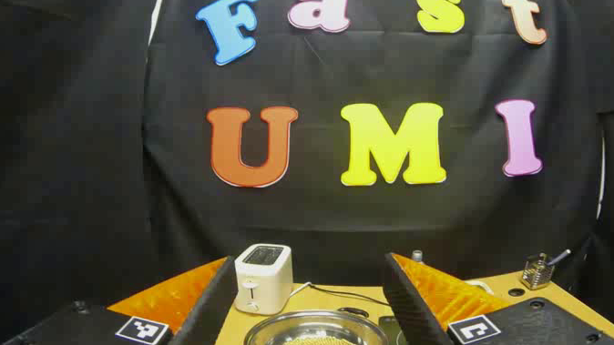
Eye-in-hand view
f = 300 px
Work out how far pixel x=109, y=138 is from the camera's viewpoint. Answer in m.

Estimated at 0.799 m.

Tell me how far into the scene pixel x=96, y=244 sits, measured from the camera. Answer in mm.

727 mm, roughly.

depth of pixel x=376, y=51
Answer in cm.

The depth is 90.6 cm.

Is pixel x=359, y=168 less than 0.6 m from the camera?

No.

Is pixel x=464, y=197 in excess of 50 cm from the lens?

Yes.

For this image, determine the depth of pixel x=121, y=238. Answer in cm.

Roughly 81.7 cm from the viewpoint.

